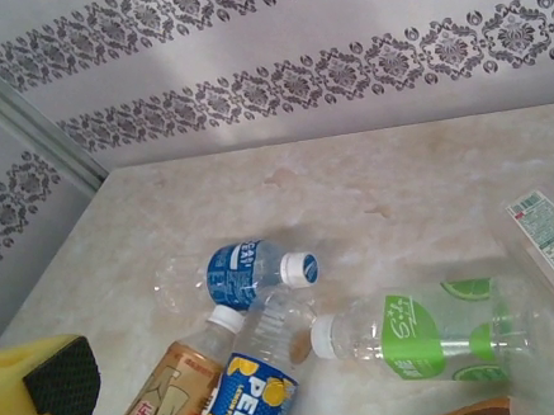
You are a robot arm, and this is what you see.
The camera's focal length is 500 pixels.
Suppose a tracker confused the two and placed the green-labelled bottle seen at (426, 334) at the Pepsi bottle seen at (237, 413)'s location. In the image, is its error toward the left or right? Left
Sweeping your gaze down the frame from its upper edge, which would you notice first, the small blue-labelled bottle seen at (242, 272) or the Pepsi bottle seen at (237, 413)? The small blue-labelled bottle
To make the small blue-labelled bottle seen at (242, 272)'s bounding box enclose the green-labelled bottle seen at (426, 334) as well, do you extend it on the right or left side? Right
